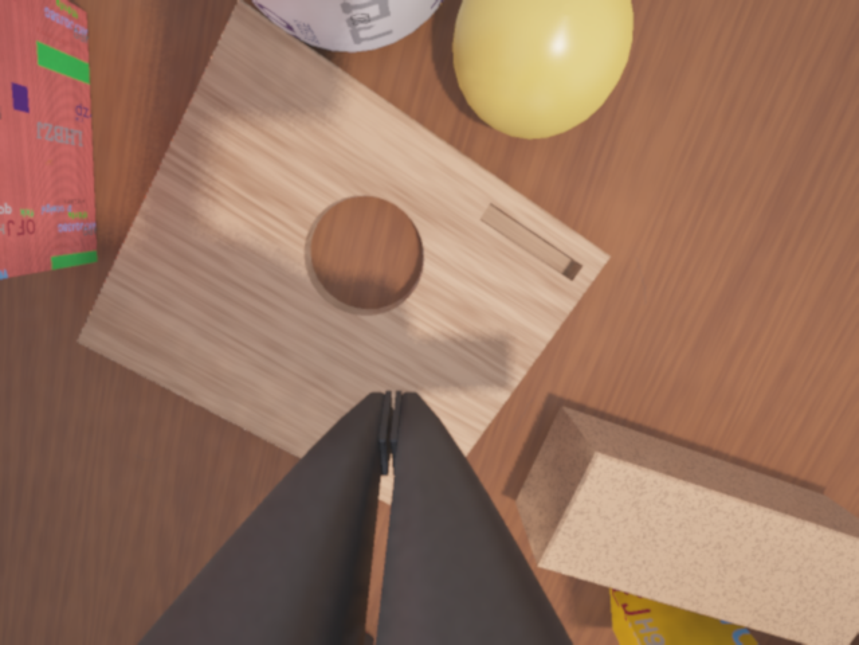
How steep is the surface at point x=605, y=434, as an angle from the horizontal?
90°

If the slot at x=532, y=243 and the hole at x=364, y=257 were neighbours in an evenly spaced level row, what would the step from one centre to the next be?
2.0 inches

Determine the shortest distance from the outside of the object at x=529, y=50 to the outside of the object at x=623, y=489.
3.4 inches

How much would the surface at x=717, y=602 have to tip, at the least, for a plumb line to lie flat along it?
90°

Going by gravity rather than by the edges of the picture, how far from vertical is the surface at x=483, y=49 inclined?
40°

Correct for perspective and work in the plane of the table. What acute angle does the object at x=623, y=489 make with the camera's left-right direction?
20°

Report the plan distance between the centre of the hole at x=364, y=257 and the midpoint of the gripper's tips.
1.4 inches

